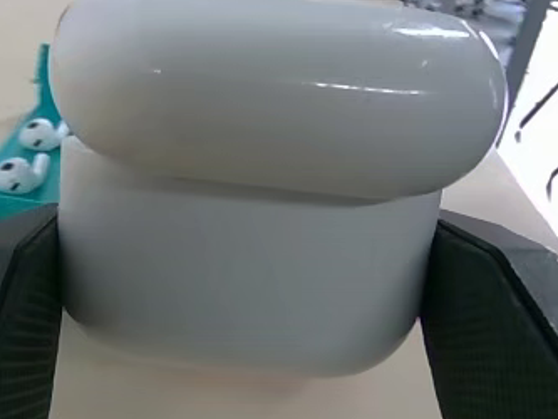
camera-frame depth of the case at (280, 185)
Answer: About 8.0 cm.
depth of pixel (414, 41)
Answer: About 7.6 cm.
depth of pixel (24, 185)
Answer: About 25.9 cm.
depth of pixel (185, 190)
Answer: About 8.1 cm.
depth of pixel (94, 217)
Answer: About 8.3 cm.
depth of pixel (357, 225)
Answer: About 8.5 cm.
